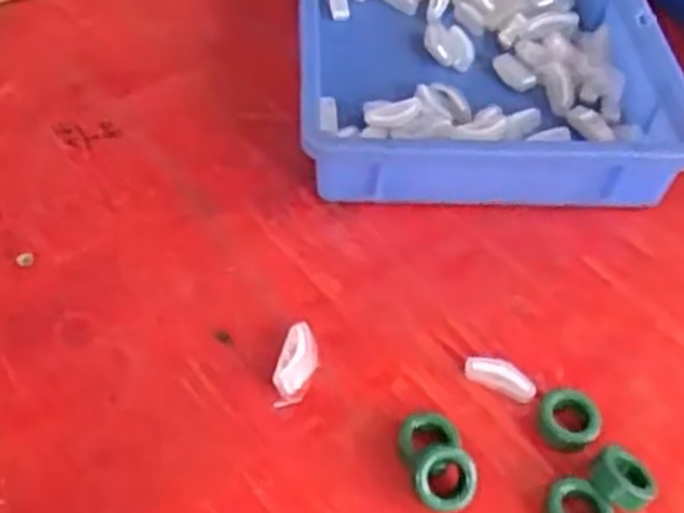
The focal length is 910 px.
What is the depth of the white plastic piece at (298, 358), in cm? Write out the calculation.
Edges: (307, 323), (278, 405)
Physical span ≈ 4.7 cm
Span in pixels = sqrt((307 - 278)^2 + (405 - 323)^2) = 87 px
Distance = focal length * physical span / span in pixels = 910 * 4.7 / 87 = 49.2 cm
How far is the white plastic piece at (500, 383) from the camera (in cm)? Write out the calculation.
Edges: (465, 360), (537, 393)
Physical span ≈ 4.2 cm
Span in pixels = sqrt((537 - 465)^2 + (393 - 360)^2) = 79 px
Distance = focal length * physical span / span in pixels = 910 * 4.2 / 79 = 48.4 cm
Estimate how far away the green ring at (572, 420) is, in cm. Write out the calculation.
Edges: (535, 420), (601, 420)
Physical span ≈ 3.4 cm
Span in pixels = 601 - 535 = 66 px
Distance = focal length * physical span / span in pixels = 910 * 3.4 / 66 = 46.9 cm
